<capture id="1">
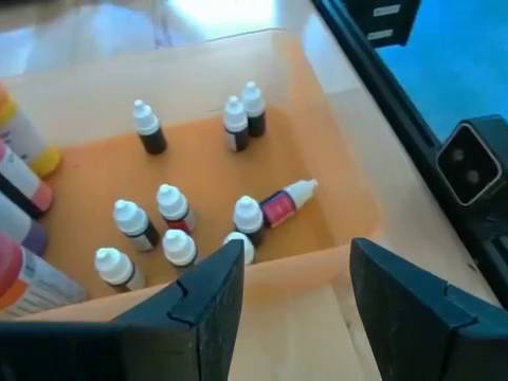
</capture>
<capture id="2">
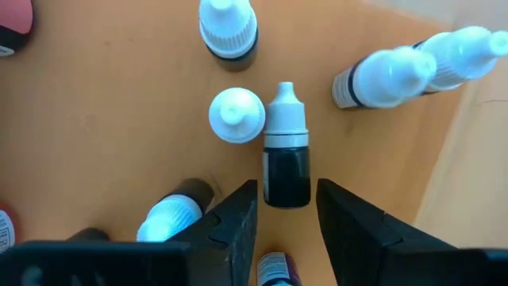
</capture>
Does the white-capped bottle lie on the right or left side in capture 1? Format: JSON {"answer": "left"}
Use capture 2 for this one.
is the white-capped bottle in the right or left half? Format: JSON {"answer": "right"}
